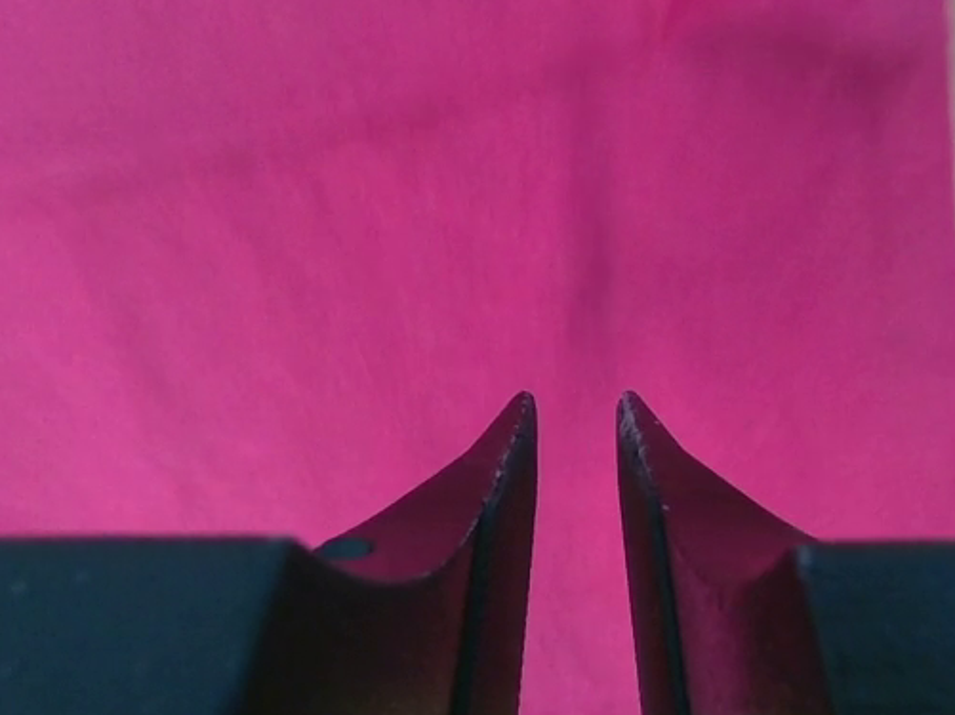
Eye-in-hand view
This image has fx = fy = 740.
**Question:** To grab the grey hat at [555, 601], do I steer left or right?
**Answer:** no grey hat visible

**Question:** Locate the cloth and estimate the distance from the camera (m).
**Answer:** [458, 145], 0.16 m

